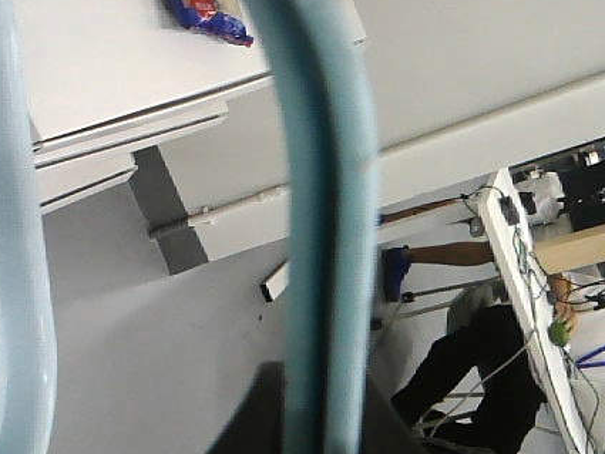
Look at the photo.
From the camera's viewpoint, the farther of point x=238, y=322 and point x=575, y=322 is point x=575, y=322.
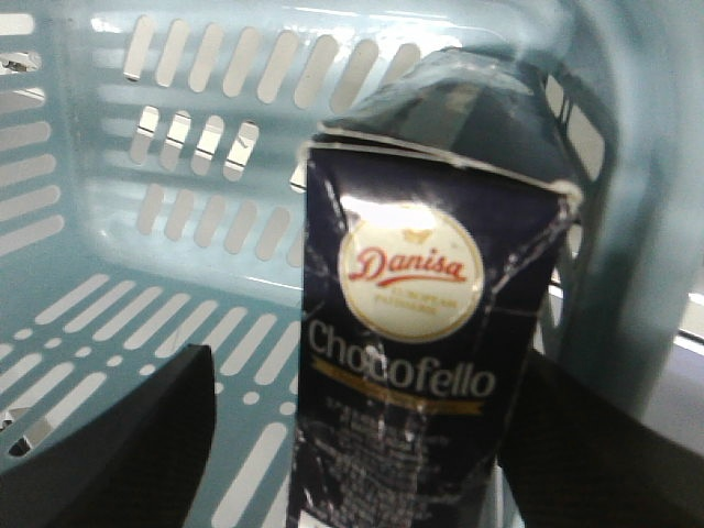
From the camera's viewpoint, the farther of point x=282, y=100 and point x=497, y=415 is point x=282, y=100.
